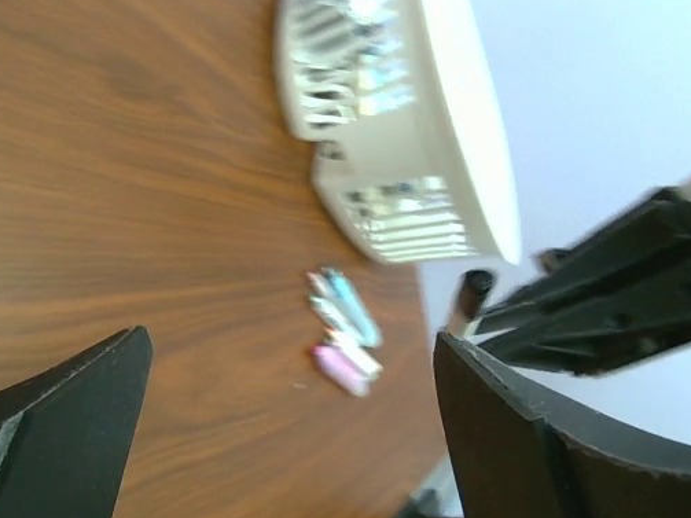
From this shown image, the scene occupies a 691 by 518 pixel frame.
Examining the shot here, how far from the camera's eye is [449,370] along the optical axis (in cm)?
13.2

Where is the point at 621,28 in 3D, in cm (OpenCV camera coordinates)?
(42.0, -35.2, 82.4)

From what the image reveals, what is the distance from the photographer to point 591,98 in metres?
0.836

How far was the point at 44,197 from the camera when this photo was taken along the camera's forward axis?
9.84 inches

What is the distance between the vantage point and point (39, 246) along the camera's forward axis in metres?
0.242

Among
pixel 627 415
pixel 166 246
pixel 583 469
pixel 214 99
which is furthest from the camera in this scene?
pixel 627 415

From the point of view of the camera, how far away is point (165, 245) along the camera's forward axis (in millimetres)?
324

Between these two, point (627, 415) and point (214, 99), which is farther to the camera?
point (627, 415)

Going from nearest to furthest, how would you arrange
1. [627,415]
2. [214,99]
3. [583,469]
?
1. [583,469]
2. [214,99]
3. [627,415]

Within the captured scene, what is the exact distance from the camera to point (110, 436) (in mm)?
117

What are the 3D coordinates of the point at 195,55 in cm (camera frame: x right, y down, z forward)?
(-11.3, -15.3, 39.3)

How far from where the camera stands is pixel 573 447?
74 mm

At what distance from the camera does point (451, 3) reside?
2.174 ft

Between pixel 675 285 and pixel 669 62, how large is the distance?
70.3 centimetres

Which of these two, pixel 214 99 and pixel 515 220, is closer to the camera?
pixel 214 99

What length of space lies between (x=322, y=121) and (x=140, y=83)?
20.6 centimetres

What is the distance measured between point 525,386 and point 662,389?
791mm

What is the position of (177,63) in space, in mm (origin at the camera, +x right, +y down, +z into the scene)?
(-119, -138, 371)

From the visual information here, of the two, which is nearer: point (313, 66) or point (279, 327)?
point (279, 327)

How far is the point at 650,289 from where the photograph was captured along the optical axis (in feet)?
0.830

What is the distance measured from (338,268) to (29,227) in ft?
1.159

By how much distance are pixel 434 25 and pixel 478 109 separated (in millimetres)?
373

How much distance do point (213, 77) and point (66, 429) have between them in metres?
0.362
